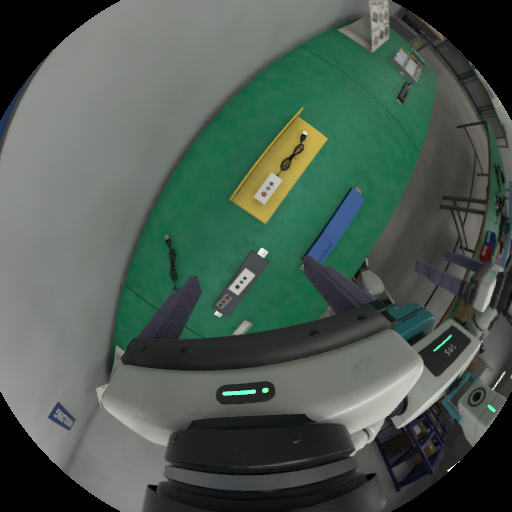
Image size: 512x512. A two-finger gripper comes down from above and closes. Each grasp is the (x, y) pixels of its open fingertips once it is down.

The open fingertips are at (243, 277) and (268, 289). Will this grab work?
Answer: No

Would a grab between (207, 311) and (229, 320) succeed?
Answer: No

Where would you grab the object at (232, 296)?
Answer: [[226, 279], [250, 293]]

